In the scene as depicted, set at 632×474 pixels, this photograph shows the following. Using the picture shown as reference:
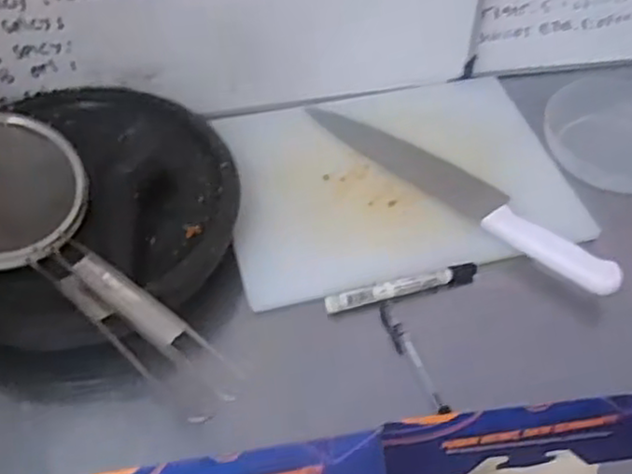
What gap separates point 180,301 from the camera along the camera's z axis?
0.585m

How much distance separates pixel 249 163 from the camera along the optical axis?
2.327 ft

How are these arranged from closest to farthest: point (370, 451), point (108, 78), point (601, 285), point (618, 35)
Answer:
1. point (370, 451)
2. point (601, 285)
3. point (108, 78)
4. point (618, 35)

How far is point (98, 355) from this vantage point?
60.0cm

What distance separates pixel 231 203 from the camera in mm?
632

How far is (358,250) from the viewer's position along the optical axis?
2.140 ft

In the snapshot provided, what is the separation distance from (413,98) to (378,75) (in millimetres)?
51

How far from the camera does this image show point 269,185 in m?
0.690

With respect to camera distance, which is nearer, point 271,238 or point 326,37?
point 271,238

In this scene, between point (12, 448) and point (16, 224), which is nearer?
point (12, 448)

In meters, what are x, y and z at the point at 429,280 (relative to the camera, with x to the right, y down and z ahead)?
(0.103, 0.039, 0.622)

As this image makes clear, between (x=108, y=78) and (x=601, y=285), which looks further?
(x=108, y=78)

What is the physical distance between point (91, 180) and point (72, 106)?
0.119 meters

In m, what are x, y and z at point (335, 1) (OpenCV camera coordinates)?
(0.020, -0.245, 0.717)

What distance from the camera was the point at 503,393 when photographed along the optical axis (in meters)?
0.600

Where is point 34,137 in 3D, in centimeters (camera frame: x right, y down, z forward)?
(-25.6, -9.0, 63.0)

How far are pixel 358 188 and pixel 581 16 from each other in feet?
1.163

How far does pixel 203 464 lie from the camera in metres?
0.370

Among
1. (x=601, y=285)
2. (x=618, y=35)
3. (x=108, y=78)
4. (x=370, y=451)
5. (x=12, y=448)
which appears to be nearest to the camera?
(x=370, y=451)

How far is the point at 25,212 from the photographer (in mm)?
621

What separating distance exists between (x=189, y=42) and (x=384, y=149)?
23.2cm

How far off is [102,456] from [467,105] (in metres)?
0.534

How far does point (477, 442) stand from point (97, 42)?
0.533m
